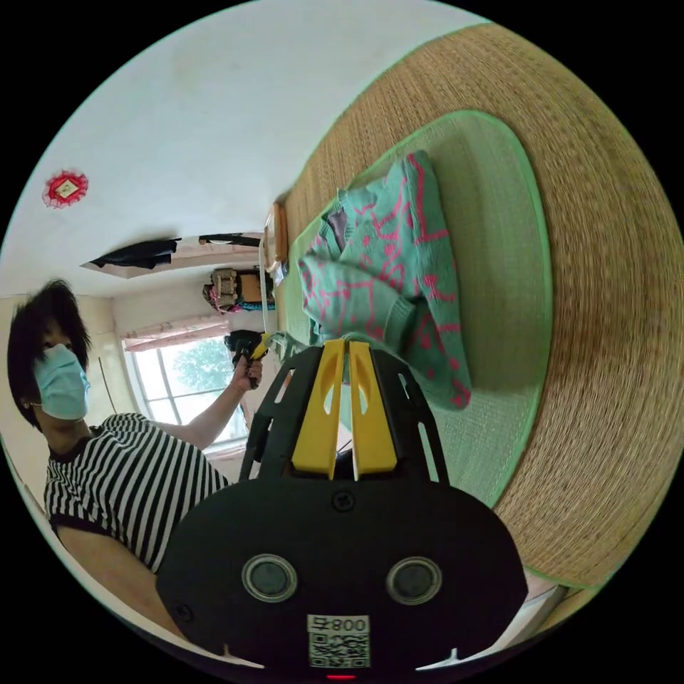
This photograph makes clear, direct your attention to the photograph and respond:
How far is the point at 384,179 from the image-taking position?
0.29 m

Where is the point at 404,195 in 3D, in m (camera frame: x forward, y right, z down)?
(0.242, 0.090, -0.229)

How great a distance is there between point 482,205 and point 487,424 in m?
0.30

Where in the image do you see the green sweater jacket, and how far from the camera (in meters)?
[388, 285], 0.338 meters

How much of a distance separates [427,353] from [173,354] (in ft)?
13.98

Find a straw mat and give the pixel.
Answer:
(605, 320)

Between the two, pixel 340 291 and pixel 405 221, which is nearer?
pixel 405 221

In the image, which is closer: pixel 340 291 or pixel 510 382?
pixel 510 382

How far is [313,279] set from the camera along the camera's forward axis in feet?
2.05

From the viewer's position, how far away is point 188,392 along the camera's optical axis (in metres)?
3.23

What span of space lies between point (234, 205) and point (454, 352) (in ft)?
4.09

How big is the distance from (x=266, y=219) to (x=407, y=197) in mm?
1235

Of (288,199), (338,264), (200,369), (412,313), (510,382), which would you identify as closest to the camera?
(510,382)

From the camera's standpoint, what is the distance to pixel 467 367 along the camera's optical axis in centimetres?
25.1

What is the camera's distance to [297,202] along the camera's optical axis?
745 mm

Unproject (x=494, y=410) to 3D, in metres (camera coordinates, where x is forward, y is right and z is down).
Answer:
(0.220, 0.205, 0.084)

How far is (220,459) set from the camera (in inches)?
135.20

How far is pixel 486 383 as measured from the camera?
0.751 feet

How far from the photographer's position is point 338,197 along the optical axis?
0.41 meters

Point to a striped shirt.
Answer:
[128,485]
